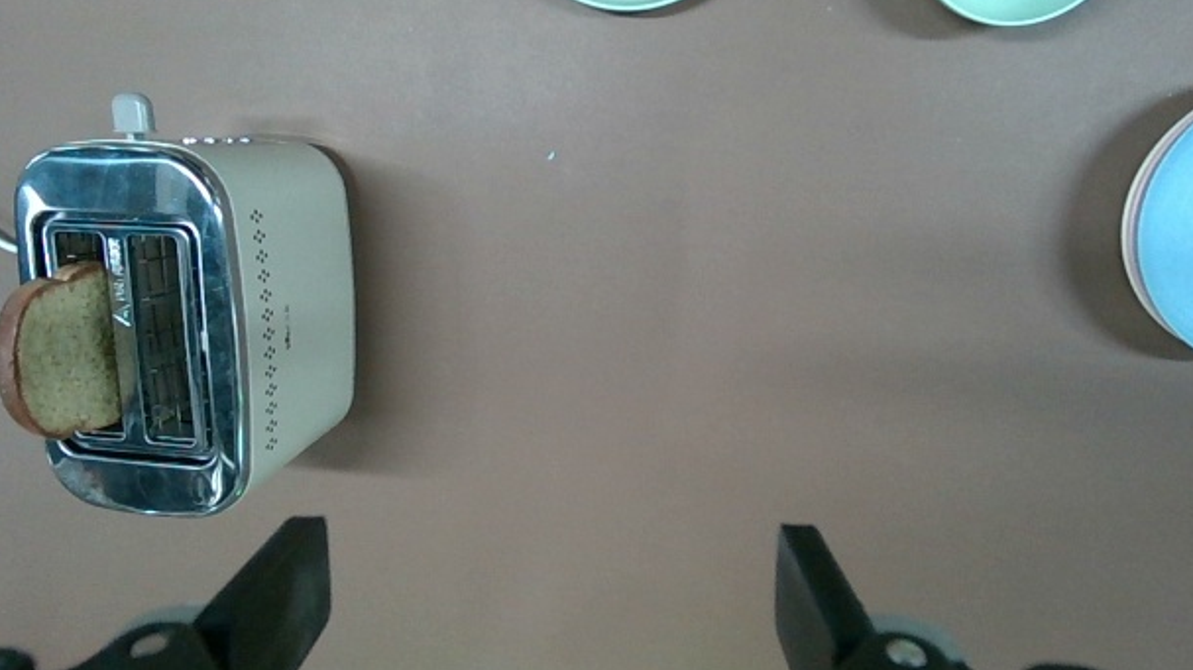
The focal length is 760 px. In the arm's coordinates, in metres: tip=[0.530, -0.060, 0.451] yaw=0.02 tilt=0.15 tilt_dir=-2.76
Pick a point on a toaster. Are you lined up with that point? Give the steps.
Toaster: at (217, 234)
Going straight down, the gripper lands at: (671, 274)
Offset right in the image ≈ -0.266 m
Offset up in the image ≈ 0.050 m
Image right, in the arm's axes = (cos(yaw), sin(yaw)) = (cos(0.02), sin(0.02)) = (1.000, 0.020)
Image up, in the arm's axes = (-sin(yaw), cos(yaw)) = (-0.020, 1.000)
Move = offset right × image right + offset up × image up = -0.266 × (1.000, 0.020) + 0.050 × (-0.020, 1.000) = (-0.267, 0.045) m
New position = tip + move = (0.530, -0.060) + (-0.267, 0.045) = (0.263, -0.015) m
Distance to move = √((-0.267)² + 0.045²) = 0.271 m
Lined up (within 0.02 m)? 0.271 ≥ 0.02, so no
